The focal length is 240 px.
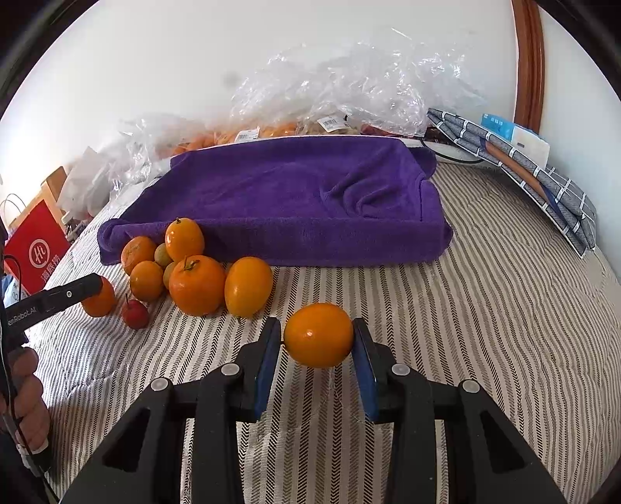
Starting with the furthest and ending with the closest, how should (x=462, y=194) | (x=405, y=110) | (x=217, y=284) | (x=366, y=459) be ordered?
(x=405, y=110) → (x=462, y=194) → (x=217, y=284) → (x=366, y=459)

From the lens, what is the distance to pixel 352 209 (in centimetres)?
21.3

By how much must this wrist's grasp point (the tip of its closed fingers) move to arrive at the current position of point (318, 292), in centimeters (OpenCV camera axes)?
(0.1, -1.7, 3.5)

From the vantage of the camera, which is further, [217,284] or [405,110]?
[405,110]

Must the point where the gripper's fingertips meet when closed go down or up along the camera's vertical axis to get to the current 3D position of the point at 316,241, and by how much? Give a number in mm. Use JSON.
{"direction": "up", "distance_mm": 52}

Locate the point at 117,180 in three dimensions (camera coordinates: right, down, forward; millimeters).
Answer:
(-345, -146, 293)

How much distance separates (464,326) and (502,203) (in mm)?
210

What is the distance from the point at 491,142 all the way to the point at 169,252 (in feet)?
1.291

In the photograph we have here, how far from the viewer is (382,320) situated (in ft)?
0.469

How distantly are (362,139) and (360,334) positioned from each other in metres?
0.280

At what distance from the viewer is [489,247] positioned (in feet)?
0.586

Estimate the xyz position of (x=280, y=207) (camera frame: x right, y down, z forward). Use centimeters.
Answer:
(-3.5, -5.7, 23.3)

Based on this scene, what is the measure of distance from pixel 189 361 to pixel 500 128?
522 millimetres

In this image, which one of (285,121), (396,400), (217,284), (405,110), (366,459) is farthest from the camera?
(285,121)

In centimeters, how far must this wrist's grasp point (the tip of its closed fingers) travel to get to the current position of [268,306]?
4.5

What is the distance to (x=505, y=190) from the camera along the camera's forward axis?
255 millimetres

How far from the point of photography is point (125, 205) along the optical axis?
0.319 meters

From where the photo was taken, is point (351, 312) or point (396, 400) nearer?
point (396, 400)

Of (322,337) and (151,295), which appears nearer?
(322,337)

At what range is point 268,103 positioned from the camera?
0.387 meters

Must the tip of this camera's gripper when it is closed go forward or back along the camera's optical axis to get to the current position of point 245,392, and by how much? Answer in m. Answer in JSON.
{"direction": "back", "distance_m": 0.063}

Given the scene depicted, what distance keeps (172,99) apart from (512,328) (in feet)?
2.304

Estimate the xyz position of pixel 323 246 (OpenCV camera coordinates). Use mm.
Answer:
(6, -12, 166)

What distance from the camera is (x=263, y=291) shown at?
14.7 centimetres

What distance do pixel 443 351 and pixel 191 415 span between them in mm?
135

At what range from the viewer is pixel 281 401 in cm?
11.2

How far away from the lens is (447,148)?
0.292m
